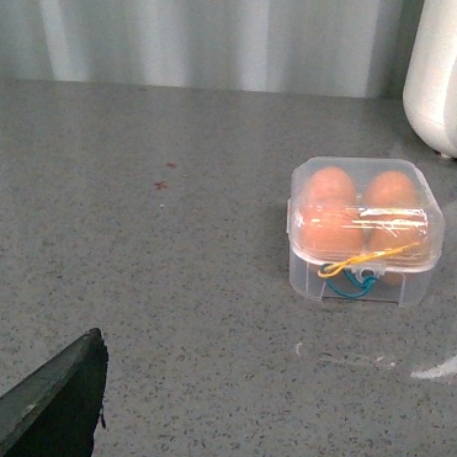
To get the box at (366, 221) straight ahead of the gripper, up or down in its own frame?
The gripper should go down.
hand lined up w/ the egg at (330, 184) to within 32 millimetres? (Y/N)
N.
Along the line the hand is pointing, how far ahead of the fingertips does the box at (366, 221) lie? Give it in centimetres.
About 19.8 centimetres.
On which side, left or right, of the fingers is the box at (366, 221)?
The box at (366, 221)? right.
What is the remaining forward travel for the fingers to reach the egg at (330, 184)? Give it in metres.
Close to 0.245 metres.
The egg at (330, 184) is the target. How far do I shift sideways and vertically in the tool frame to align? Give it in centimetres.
It's 4.0 centimetres to the right and 6.8 centimetres down in the gripper's frame.
